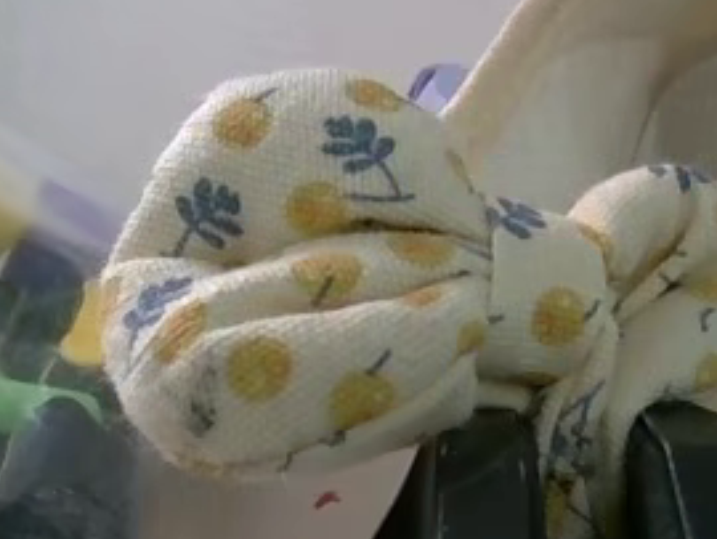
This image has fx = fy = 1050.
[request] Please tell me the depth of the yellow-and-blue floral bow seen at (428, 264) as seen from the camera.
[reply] ~3.2 in
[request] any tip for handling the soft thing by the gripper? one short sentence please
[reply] grip it gently at the knot so the loops don't get squashed or pulled loose.
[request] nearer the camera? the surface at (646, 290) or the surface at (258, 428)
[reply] The surface at (258, 428)
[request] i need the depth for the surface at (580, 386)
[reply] ~3.4 in
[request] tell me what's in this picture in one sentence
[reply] a close-up of a cream fabric bow printed with yellow round fruit-like shapes and blue leafy sprigs, with dark gripper fingers below it and a blurry, colorful background on the left.
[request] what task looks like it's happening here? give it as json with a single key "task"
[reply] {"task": "gripping or moving a knotted fabric item"}
